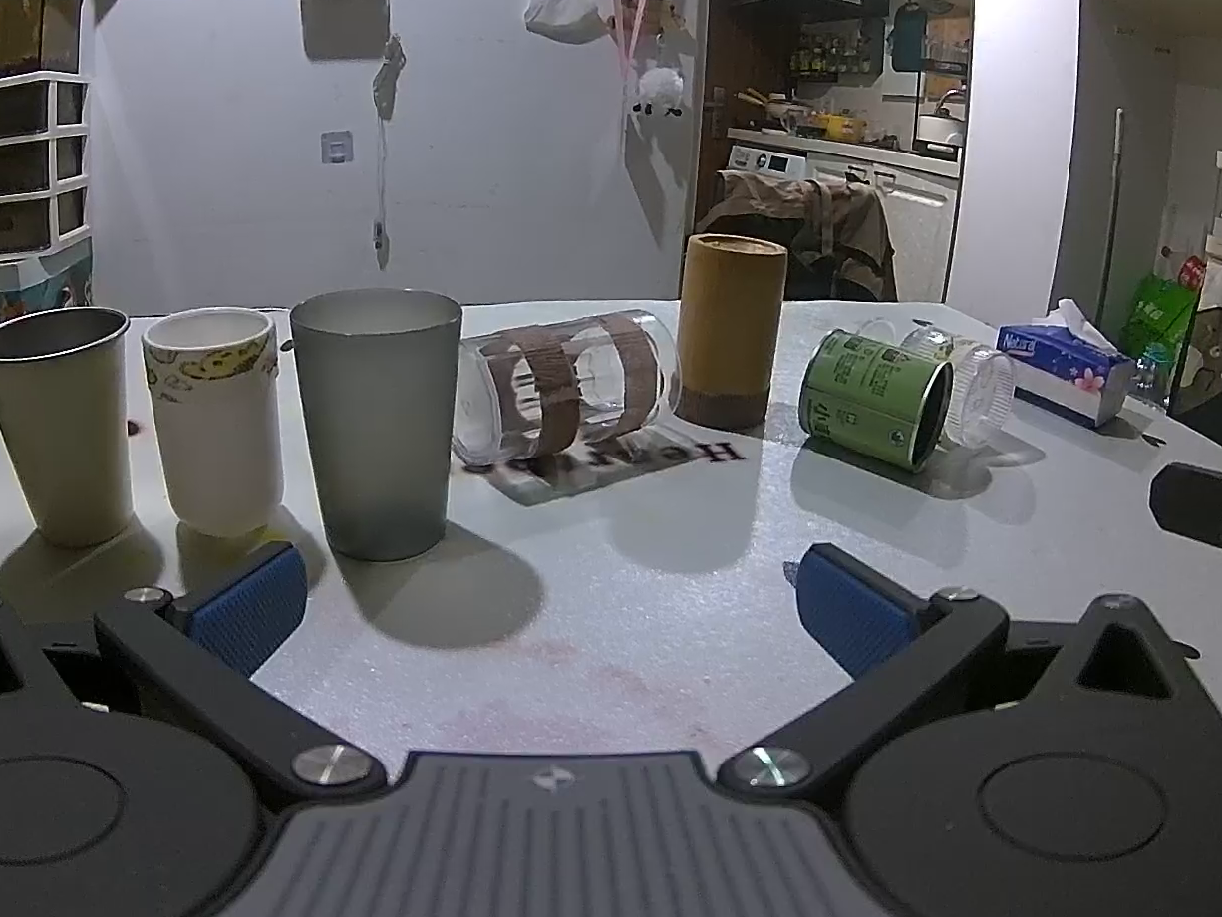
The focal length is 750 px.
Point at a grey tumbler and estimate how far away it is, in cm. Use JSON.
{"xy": [379, 356], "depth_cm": 29.4}
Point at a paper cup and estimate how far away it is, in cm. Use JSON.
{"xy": [206, 361], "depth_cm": 29.3}
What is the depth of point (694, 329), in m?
0.489
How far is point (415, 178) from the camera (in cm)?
126.8
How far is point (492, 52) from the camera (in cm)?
121.6
